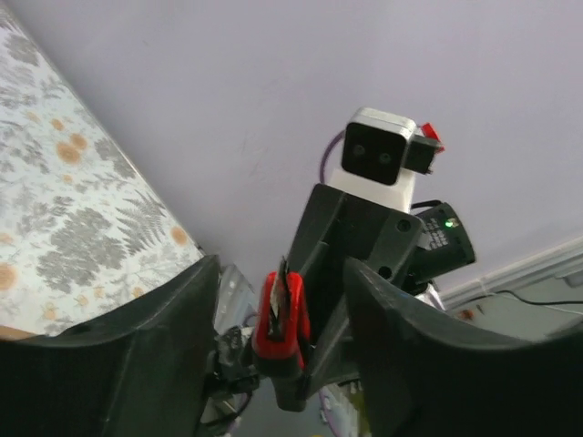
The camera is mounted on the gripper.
Does the spot at pixel (56, 188) or the spot at pixel (448, 116) sit farther from the camera?
Answer:
Of the spot at pixel (56, 188) and the spot at pixel (448, 116), the one sitting further away is the spot at pixel (448, 116).
What's the camera's distance to the spot at pixel (202, 88)? (Unit: cm) No need to be exact.
Answer:
The distance between the lens and the spot at pixel (202, 88) is 65 centimeters.
Let me know the depth of the spot at pixel (266, 156). (Unit: cm) No need to be exact.
Answer:
The range from the camera to the spot at pixel (266, 156) is 69 centimeters.
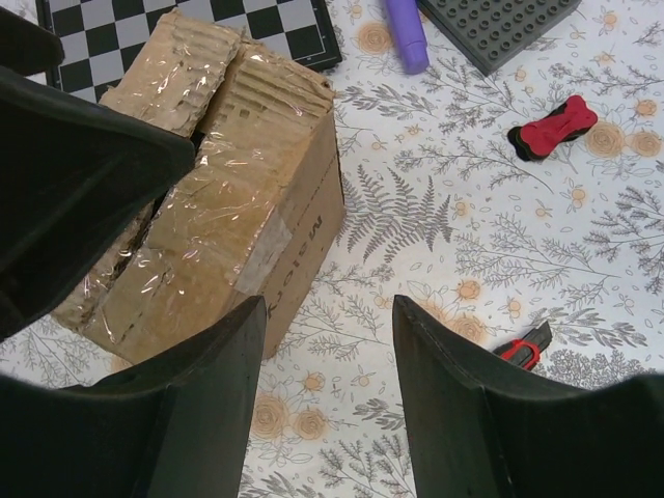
Does the spot at pixel (76, 44) or the spot at pixel (565, 312) sit farther from the camera?
Answer:
Of the spot at pixel (76, 44) and the spot at pixel (565, 312), the one sitting further away is the spot at pixel (76, 44).
What's the camera's distance to the spot at pixel (194, 98)? (Unit: cm) No need to be exact.
Answer:
The distance between the lens and the spot at pixel (194, 98) is 20 centimeters.
Let me know the depth of the spot at pixel (405, 278). (Unit: cm) No need to be exact.
Answer:
The range from the camera to the spot at pixel (405, 278) is 40 centimeters.
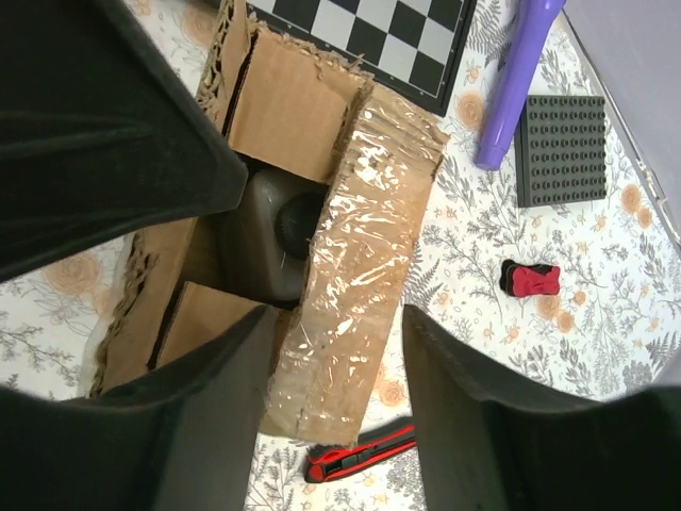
Does the spot at pixel (427, 291) or the spot at pixel (1, 263) sit farther from the camera?
Answer:
Of the spot at pixel (427, 291) and the spot at pixel (1, 263), the one sitting further away is the spot at pixel (427, 291).
What's the camera's distance to the spot at pixel (493, 311)? (Unit: cm) No need to be exact.
Answer:
The distance between the lens and the spot at pixel (493, 311) is 50 centimeters.
Let me know the depth of the spot at pixel (238, 130). (Unit: cm) No need to be exact.
Answer:
The range from the camera to the spot at pixel (238, 130) is 18 centimeters.
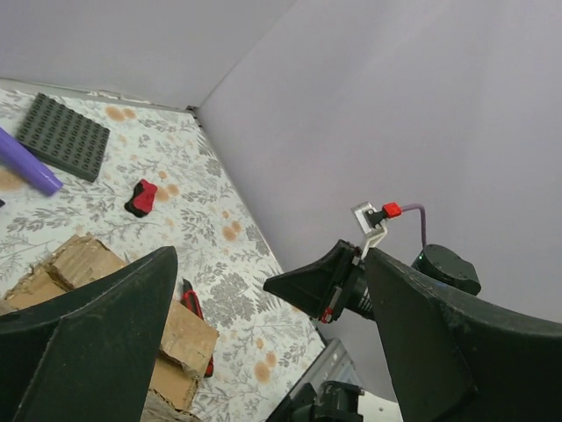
Does the spot at pixel (65, 181) or the spot at pixel (233, 32) sit farther from the camera?
Answer:
Of the spot at pixel (65, 181) and the spot at pixel (233, 32), the one sitting further away is the spot at pixel (233, 32).
What's the camera's distance to the spot at pixel (486, 31)? (Unit: cm) No need to be exact.
Answer:
The distance between the lens and the spot at pixel (486, 31) is 63 centimeters.
Let me know the depth of the spot at pixel (42, 285). (Unit: cm) No need to be exact.
Answer:
The range from the camera to the spot at pixel (42, 285) is 25 centimeters.
